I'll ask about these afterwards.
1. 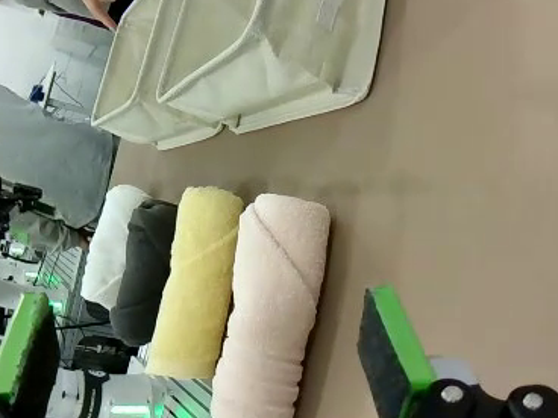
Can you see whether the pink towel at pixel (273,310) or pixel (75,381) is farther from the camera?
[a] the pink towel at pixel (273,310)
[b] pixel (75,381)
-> [b] pixel (75,381)
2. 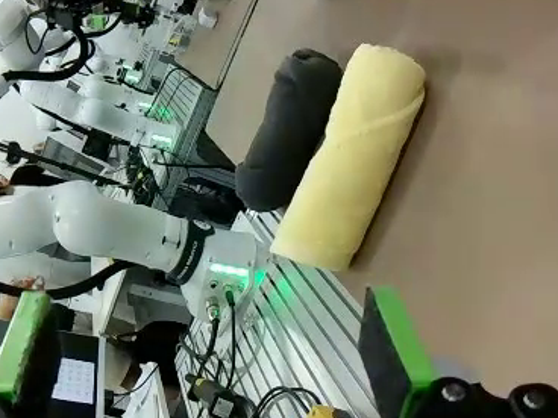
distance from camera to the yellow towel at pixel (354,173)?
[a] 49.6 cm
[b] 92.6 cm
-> [a] 49.6 cm
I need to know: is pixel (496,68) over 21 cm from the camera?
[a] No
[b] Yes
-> [b] Yes
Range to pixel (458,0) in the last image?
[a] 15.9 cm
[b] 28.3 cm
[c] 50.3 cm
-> [c] 50.3 cm
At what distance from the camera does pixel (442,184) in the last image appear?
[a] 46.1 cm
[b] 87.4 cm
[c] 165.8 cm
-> [a] 46.1 cm
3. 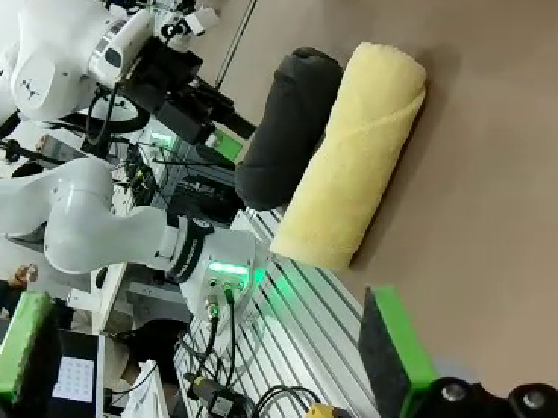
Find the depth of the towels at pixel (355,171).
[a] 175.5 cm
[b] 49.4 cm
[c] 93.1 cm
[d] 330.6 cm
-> [b] 49.4 cm
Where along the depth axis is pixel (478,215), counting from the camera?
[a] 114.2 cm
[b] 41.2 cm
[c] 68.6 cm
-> [b] 41.2 cm
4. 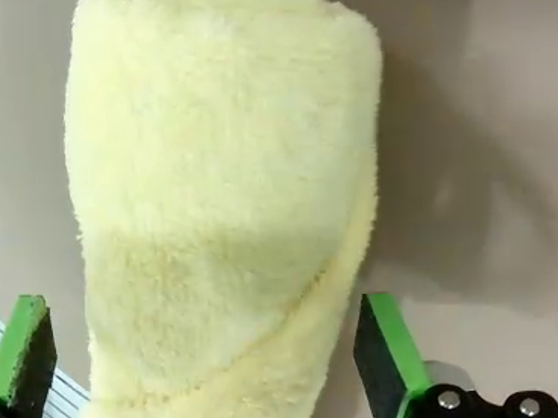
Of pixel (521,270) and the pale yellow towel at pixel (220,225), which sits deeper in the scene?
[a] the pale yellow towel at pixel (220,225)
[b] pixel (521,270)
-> [b] pixel (521,270)
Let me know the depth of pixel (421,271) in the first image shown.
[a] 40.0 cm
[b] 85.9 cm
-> [a] 40.0 cm
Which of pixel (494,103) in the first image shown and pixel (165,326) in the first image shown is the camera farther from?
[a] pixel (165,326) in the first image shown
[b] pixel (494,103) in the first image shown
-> [a] pixel (165,326) in the first image shown
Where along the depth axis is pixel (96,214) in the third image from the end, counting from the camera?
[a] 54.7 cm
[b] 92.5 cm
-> [b] 92.5 cm
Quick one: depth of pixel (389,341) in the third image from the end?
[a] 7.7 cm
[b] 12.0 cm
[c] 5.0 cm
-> [b] 12.0 cm
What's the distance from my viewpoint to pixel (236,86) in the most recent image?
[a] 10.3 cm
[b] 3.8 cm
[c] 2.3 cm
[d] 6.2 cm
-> [a] 10.3 cm
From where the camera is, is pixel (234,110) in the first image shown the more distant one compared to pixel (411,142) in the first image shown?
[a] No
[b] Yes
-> [b] Yes
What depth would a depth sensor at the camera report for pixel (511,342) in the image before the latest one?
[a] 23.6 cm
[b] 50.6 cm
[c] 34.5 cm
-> [c] 34.5 cm
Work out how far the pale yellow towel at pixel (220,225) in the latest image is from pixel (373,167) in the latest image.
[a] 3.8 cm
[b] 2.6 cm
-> [a] 3.8 cm
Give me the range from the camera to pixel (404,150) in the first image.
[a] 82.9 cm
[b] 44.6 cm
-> [b] 44.6 cm
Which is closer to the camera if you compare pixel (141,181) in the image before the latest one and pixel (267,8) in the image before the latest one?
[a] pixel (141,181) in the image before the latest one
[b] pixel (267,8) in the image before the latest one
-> [b] pixel (267,8) in the image before the latest one
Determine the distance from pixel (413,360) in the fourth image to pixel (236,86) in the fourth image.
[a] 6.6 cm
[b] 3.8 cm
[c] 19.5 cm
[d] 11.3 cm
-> [a] 6.6 cm
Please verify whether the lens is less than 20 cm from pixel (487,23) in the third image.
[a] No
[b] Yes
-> [a] No
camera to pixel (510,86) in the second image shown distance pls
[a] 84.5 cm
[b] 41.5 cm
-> [b] 41.5 cm
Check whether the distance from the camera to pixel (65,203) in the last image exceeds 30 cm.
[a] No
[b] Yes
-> [a] No
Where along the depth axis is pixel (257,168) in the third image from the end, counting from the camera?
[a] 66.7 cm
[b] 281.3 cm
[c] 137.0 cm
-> [a] 66.7 cm
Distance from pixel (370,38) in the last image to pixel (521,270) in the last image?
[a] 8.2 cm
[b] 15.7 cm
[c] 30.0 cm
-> [a] 8.2 cm
